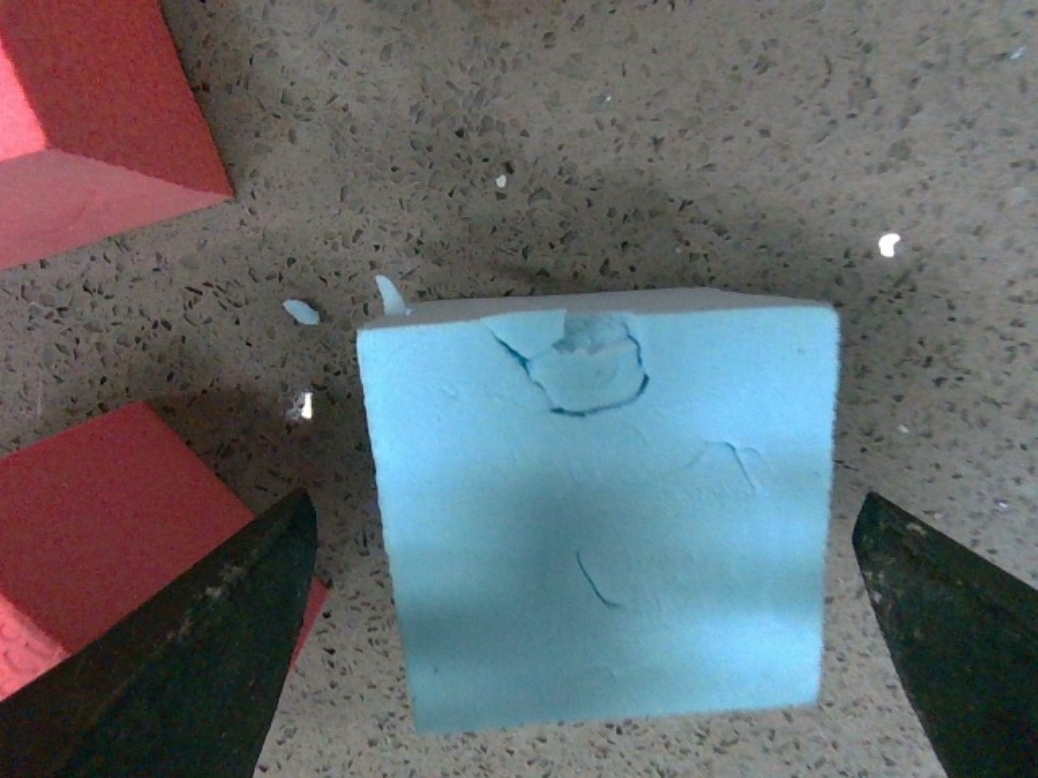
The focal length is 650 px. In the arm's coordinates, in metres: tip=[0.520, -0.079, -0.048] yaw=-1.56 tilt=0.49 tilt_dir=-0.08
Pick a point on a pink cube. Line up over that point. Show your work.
Pink cube: pixel (106, 141)
Where the gripper would land: (583, 516)
Offset right in the picture ≈ -0.067 m
Offset up in the picture ≈ 0.052 m
Picture right, in the arm's axes = (cos(yaw), sin(yaw)) = (cos(-1.56), sin(-1.56)) = (0.011, -1.000)
Picture up, in the arm's axes = (-sin(yaw), cos(yaw)) = (1.000, 0.011)
Move = offset right × picture right + offset up × picture up = -0.067 × (0.011, -1.000) + 0.052 × (1.000, 0.011) = (0.051, 0.068) m
New position = tip + move = (0.520, -0.079) + (0.051, 0.068) = (0.571, -0.011) m
Distance to move = √(0.051² + 0.068²) = 0.085 m
Lined up already (within 0.02 m)? 0.085 ≥ 0.02, so no
